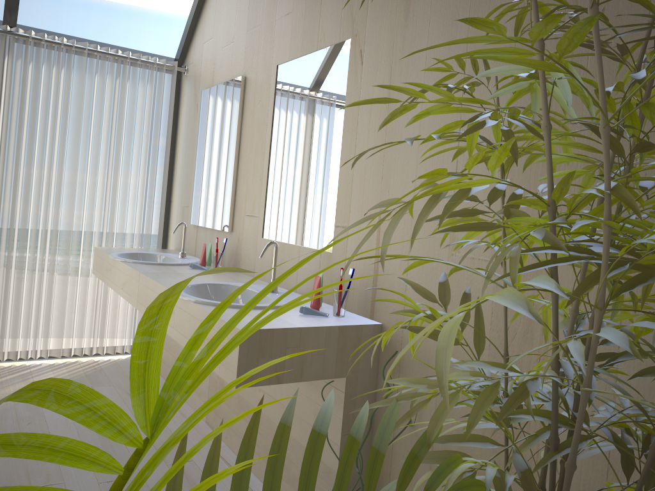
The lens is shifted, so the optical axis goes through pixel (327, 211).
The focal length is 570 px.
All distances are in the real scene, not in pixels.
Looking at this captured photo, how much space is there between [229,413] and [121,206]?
1838 millimetres

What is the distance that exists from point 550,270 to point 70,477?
2.24m

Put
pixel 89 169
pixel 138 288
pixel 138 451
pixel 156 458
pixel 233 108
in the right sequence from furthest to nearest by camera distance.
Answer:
pixel 89 169, pixel 233 108, pixel 138 288, pixel 156 458, pixel 138 451

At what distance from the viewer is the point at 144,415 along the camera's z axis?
0.23 m

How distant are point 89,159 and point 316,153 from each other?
6.73ft

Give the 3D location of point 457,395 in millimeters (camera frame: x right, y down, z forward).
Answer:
(142, 200, 617)

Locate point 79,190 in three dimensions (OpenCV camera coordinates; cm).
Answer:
(-164, -14, 374)

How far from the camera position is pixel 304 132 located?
2.54 meters

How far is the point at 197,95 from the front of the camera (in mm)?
3821

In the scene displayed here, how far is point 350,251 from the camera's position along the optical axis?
7.08 ft

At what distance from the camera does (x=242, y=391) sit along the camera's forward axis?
101 inches

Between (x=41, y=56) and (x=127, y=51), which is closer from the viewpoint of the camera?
(x=41, y=56)

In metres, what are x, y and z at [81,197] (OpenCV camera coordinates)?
(-1.62, -0.09, 3.73)

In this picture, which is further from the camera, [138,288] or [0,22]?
[0,22]

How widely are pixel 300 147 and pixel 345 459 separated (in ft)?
6.88

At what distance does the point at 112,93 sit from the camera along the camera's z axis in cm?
380

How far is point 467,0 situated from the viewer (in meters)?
1.73

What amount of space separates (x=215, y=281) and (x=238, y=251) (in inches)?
17.8

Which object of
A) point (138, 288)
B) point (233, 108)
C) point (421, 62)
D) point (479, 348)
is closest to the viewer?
point (479, 348)

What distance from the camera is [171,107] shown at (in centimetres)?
400

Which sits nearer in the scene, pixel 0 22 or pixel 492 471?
pixel 492 471

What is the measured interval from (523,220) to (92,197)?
3.54 m

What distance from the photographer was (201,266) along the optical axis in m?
3.02
